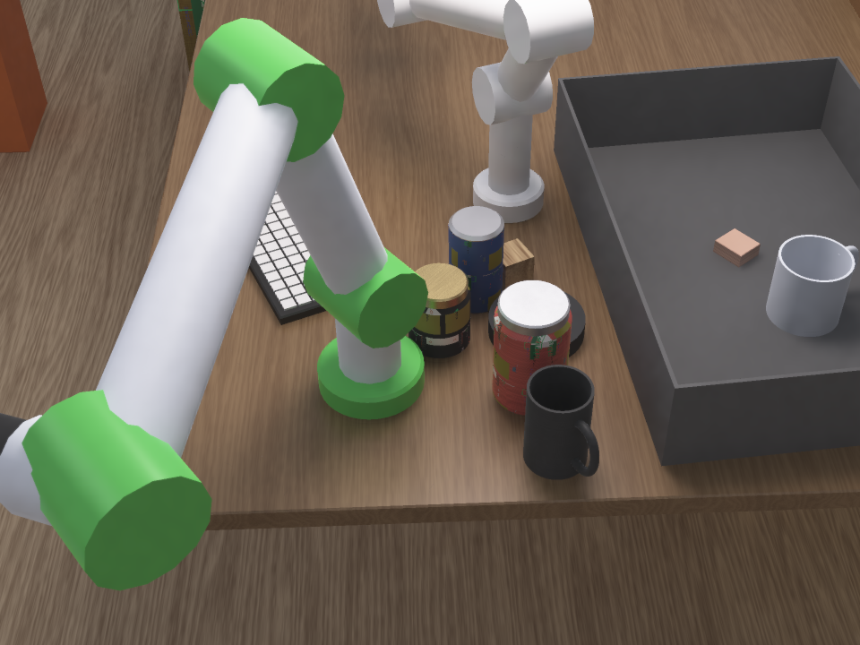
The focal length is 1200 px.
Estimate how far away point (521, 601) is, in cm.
192.3
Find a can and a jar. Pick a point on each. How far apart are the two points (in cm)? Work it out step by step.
Can: at (478, 253), depth ~ 141.2 cm
Jar: at (528, 338), depth ~ 127.3 cm
Gap in the image plane ~ 10.8 cm
Depth gap = 141.2 - 127.3 = 13.9 cm
Straight-line distance = sqrt(gap in the image plane**2 + depth gap**2) = sqrt(10.8**2 + 13.9**2) = 17.6 cm
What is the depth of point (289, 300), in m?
1.48
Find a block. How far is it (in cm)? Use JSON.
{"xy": [517, 263], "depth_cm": 149.1}
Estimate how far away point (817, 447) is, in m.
1.31
